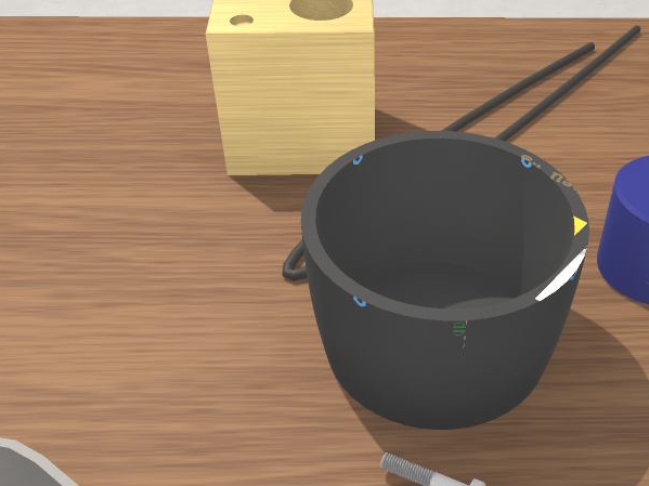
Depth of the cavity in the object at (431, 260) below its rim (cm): 6.1 cm
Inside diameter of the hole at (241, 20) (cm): 1.0 cm
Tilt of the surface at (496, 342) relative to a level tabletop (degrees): 88°
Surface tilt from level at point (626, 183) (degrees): 0°
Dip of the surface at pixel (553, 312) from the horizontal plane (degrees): 88°
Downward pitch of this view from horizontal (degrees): 43°
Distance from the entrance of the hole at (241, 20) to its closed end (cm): 0.3 cm
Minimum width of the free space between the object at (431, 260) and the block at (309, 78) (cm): 5.8 cm
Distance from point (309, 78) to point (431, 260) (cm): 9.6 cm
